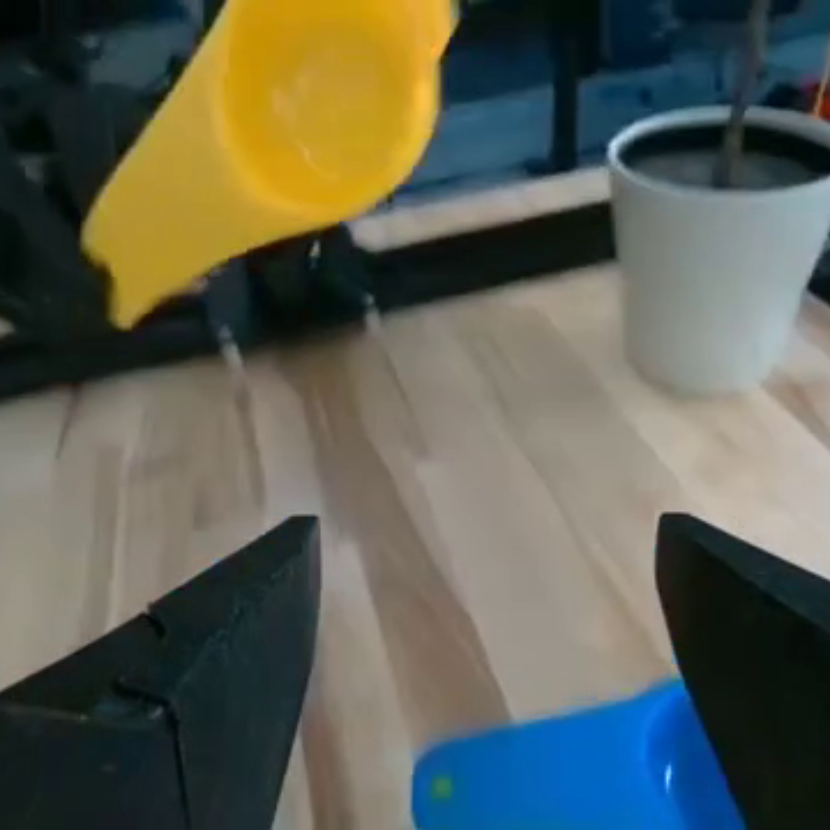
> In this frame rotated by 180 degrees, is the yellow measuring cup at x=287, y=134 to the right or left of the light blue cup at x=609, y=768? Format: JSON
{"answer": "right"}
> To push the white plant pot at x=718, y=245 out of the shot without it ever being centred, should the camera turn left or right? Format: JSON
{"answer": "left"}
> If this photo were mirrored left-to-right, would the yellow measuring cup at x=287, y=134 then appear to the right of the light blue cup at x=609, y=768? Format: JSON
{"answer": "yes"}
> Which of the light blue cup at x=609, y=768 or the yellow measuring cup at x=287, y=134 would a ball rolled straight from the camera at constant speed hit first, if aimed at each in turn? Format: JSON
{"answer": "the yellow measuring cup"}
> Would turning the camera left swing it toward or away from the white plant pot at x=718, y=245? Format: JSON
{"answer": "away from"}
